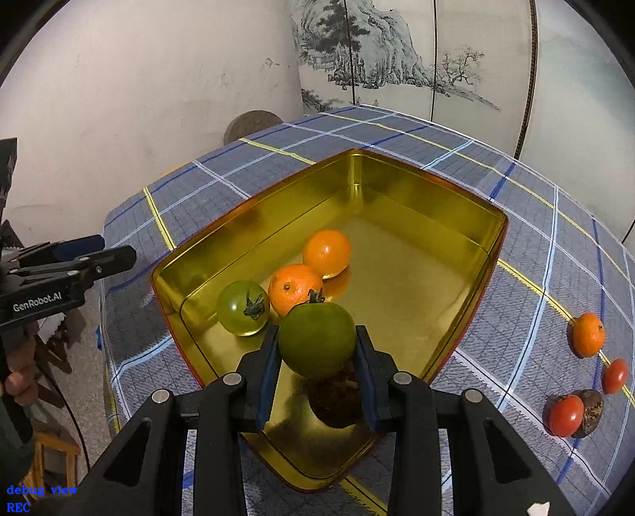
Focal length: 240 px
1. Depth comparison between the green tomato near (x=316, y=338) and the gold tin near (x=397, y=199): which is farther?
gold tin
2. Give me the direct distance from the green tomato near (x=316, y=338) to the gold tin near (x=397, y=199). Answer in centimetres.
19.5
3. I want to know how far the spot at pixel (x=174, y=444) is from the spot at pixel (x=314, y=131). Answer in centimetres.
48.6
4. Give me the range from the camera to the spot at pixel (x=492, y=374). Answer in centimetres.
12.3
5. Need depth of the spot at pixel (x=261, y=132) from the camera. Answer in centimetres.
44.4
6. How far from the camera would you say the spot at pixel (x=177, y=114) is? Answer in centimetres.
106.1
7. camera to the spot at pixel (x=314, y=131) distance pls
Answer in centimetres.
41.4
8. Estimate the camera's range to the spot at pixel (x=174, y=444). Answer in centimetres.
5.1
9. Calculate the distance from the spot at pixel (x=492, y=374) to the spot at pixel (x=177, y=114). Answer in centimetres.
166.3
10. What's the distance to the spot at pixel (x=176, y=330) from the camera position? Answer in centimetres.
12.4
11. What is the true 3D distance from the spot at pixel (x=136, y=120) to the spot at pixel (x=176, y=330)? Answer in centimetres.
152.1
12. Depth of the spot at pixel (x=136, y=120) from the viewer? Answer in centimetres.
91.4
